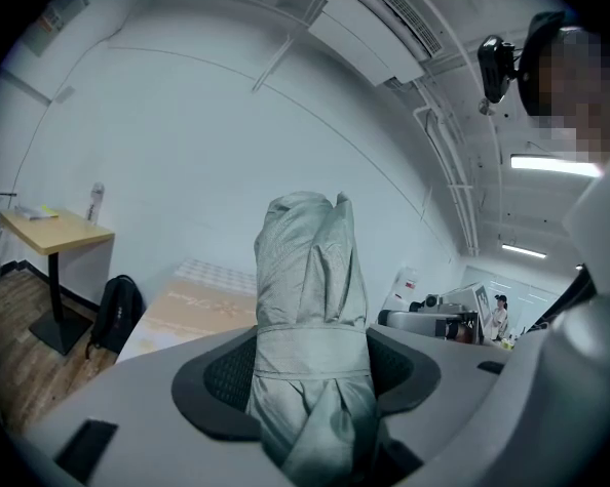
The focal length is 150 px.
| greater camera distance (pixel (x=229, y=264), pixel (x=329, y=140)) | pixel (x=329, y=140) |
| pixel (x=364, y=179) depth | 1.41m |
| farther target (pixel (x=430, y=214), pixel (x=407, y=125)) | pixel (x=430, y=214) |
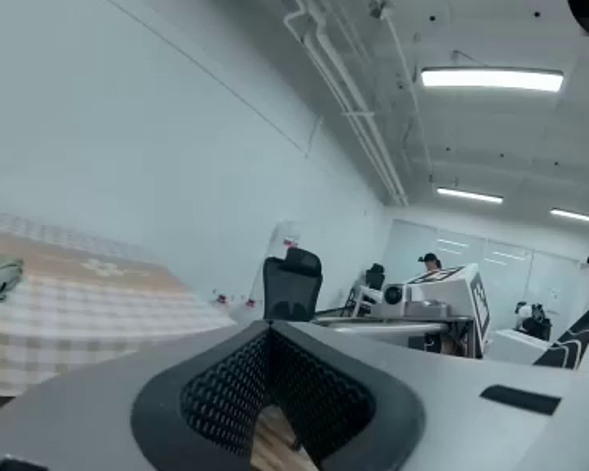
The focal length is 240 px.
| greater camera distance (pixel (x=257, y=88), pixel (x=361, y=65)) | pixel (x=361, y=65) |
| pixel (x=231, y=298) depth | 1.95m |
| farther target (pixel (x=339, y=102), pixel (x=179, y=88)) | pixel (x=339, y=102) |
